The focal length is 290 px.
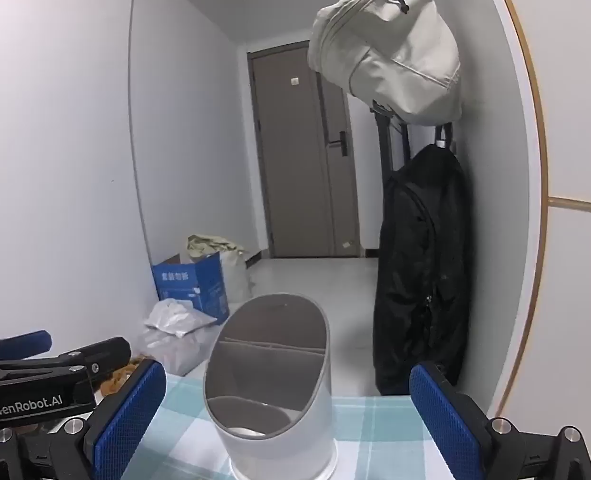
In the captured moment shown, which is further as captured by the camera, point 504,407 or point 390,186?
point 390,186

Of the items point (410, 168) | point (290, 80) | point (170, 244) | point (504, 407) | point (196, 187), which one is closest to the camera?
point (504, 407)

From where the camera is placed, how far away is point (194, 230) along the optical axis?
1796 millimetres

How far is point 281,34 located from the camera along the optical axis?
90.68 inches

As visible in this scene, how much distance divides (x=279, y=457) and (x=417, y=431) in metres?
0.18

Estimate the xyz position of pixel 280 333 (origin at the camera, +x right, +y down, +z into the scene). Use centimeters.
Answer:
(-1.4, 8.8, 26.9)

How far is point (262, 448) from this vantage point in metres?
0.18

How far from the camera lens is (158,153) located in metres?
1.48

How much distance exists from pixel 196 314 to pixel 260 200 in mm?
1571

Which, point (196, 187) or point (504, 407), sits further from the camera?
point (196, 187)

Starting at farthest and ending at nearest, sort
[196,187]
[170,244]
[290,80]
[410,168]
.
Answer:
1. [290,80]
2. [196,187]
3. [170,244]
4. [410,168]

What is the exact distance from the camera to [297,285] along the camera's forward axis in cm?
201.8

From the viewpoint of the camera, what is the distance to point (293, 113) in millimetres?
2460

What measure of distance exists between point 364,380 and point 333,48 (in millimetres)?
1004

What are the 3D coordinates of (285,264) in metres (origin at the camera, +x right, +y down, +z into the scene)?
(-0.088, 0.213, 2.529)

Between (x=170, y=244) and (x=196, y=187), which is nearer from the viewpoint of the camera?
(x=170, y=244)

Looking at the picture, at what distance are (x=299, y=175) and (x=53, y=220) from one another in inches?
80.21

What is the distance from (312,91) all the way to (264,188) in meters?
1.00

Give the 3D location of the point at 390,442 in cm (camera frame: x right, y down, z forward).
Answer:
(10.9, 22.2, 25.7)

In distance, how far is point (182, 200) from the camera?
1.69m

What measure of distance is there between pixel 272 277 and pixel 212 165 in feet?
3.17

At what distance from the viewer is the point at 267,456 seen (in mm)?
183

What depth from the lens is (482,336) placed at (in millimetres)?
343
